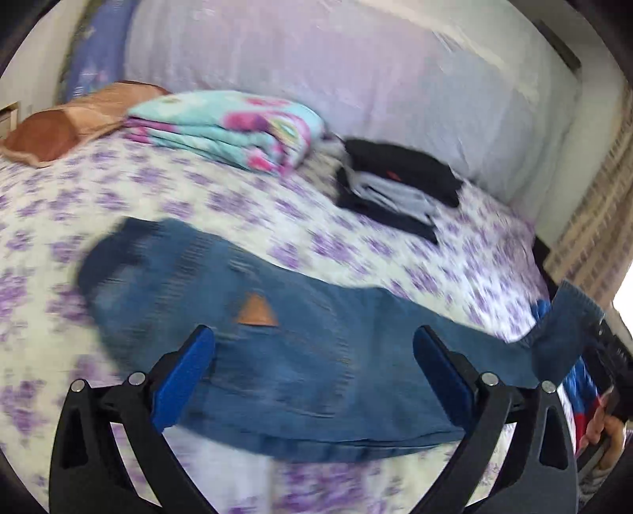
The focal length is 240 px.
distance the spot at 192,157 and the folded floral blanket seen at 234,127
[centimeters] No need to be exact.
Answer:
about 10 centimeters
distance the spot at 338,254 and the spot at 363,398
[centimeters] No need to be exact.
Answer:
about 20 centimeters
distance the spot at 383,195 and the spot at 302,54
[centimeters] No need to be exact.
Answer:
about 60 centimeters
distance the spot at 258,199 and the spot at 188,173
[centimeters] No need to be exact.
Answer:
about 13 centimeters
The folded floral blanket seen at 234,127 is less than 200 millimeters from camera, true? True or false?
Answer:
false
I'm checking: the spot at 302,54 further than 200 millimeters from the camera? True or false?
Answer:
true
